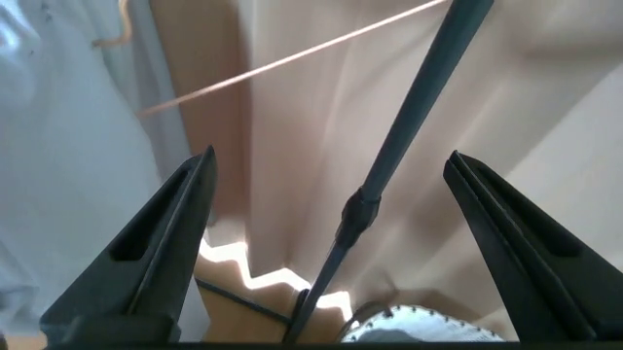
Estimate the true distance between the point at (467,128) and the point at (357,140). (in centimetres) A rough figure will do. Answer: around 15 centimetres
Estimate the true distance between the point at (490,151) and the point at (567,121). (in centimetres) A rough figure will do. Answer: around 8 centimetres
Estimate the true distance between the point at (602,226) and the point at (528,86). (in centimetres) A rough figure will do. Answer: around 24 centimetres
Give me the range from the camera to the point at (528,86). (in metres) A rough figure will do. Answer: around 0.31 metres
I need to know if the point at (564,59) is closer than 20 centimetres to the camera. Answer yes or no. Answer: no
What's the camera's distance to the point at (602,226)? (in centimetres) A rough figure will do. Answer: around 40 centimetres
